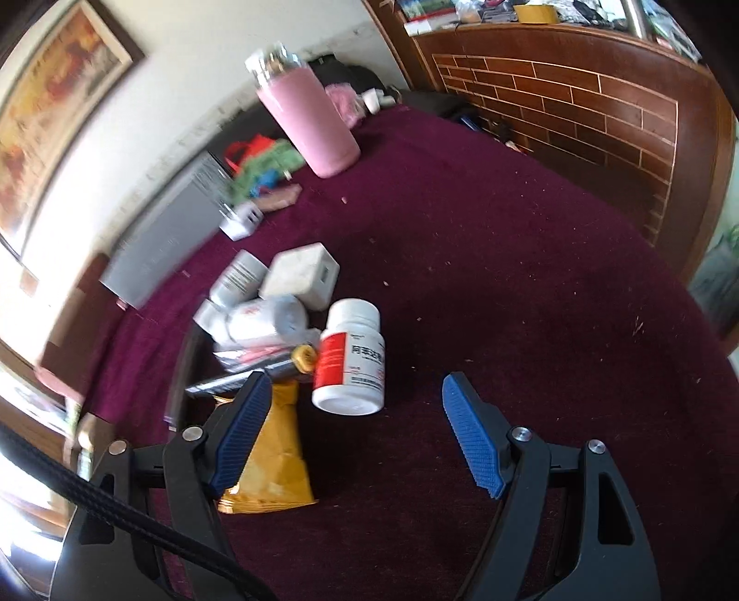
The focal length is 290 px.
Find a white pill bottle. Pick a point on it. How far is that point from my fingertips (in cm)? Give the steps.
Where the fingertips would meet: pixel (357, 382), depth ≈ 12.9 cm
White pill bottle: pixel (350, 361), depth ≈ 13.4 cm
Ahead = object depth - fingertip depth = 13.4 - 12.9 = 0.5 cm
Right of the fingertips ≈ -0.3 cm
Down from the fingertips ≈ -0.9 cm
Straight-line distance = √(ahead² + right² + down²) = √(0.5² + (-0.3)² + (-0.9)²) = 1.1 cm
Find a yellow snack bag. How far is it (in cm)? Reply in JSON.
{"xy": [272, 467], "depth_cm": 12.5}
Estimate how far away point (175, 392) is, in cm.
21.0
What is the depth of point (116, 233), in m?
1.335
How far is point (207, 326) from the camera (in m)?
0.231
